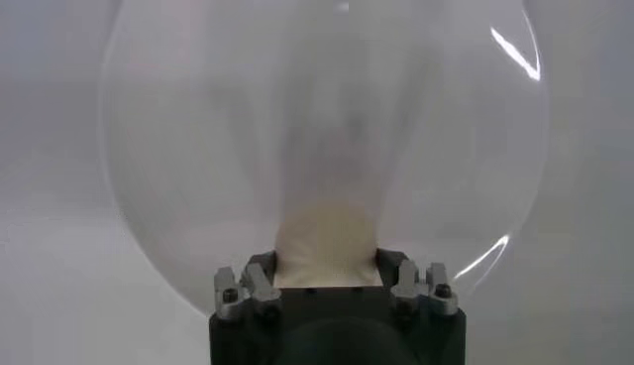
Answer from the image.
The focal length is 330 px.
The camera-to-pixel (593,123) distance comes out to 28.4 centimetres.
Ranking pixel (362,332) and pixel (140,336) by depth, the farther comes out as pixel (140,336).
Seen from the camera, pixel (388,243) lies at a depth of 26.5 centimetres.
